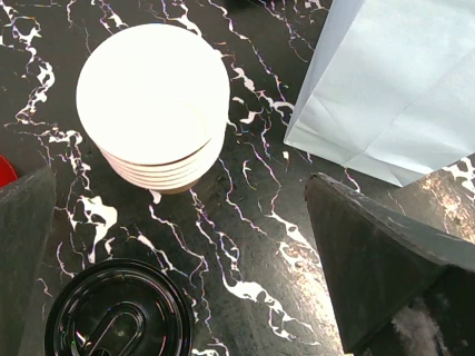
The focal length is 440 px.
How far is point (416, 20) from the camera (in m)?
0.197
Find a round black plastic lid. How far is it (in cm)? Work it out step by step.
Pixel: (118, 329)
Edge pixels: (47, 325), (191, 325)
Span in the image = 191 - 47 = 144 px
True span ≈ 9.3 cm
Distance = focal length · true span / span in the image = 440 · 9.3 / 144 = 28.4 cm
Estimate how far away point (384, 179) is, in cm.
37.9
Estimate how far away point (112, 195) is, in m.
0.387
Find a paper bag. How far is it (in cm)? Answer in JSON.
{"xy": [425, 71], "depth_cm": 22.7}
